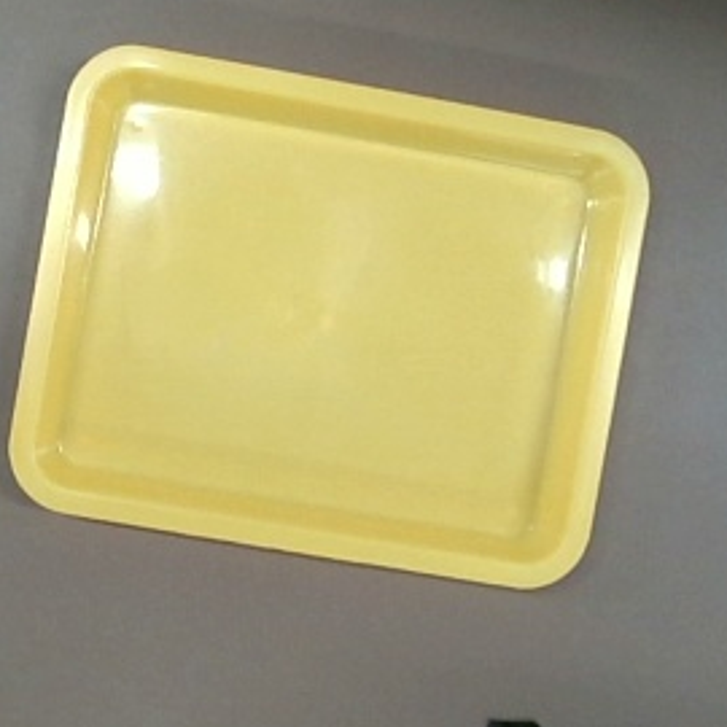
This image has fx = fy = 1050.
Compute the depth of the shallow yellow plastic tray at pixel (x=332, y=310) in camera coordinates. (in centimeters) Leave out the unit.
61.2
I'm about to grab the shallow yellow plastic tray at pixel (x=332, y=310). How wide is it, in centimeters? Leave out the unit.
33.4
